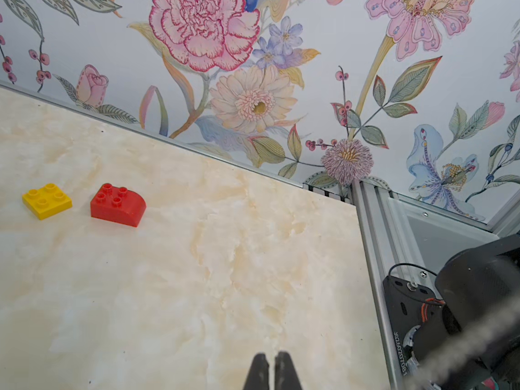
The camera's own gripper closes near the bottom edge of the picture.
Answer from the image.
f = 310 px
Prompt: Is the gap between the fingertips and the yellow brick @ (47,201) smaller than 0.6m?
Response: yes

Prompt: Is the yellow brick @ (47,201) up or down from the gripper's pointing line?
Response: down

